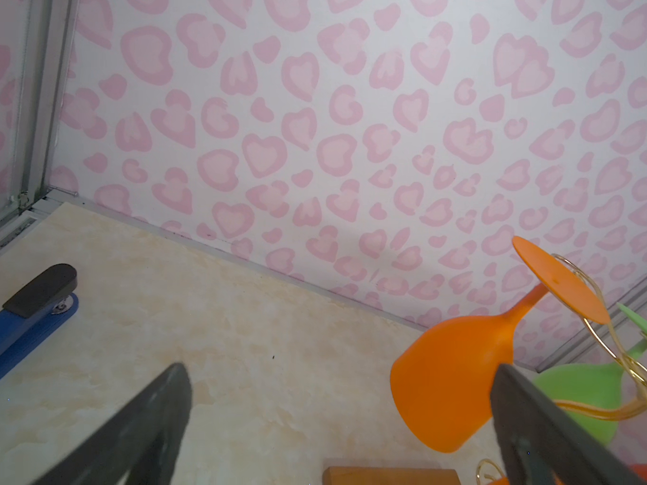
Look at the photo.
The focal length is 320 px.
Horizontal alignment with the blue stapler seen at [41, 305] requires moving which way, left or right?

Going by the photo, left.

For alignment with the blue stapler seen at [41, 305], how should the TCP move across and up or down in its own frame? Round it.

Go 30 cm to the left and 14 cm down.

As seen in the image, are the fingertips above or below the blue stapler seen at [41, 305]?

The fingertips appear below the blue stapler seen at [41, 305] in the image.

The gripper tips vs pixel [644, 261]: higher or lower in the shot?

The gripper tips are lower in the shot.

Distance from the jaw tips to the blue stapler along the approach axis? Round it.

18 cm ahead.

